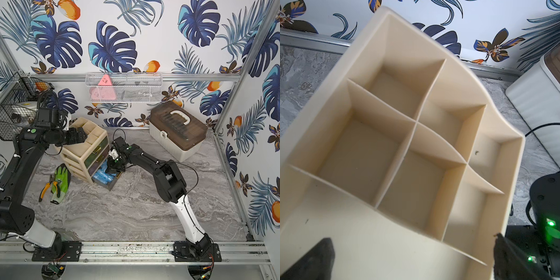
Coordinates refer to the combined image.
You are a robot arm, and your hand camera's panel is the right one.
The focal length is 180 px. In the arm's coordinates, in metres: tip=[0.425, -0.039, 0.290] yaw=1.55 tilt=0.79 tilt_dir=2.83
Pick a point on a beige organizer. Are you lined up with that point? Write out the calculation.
Beige organizer: pixel (385, 258)
Where the gripper would land if lowered straight down: (398, 233)
Gap right in the picture ≈ -0.010 m
Gap up in the picture ≈ -0.016 m
Picture right, in the arm's axes = (cos(yaw), sin(yaw)) = (cos(1.55), sin(1.55)) = (0.021, 1.000)
Picture up, in the arm's axes = (-sin(yaw), cos(yaw)) = (-1.000, 0.021)
Move = gap right · picture right + gap up · picture up = -0.010 · (0.021, 1.000) + (-0.016) · (-1.000, 0.021) = (0.016, -0.010) m
Goal = tip + move = (0.425, -0.039) + (0.016, -0.010) = (0.441, -0.049) m
Distance to move = √(0.016² + (-0.010)²) = 0.019 m
Lined up (within 0.02 m)? 0.019 < 0.02, so yes
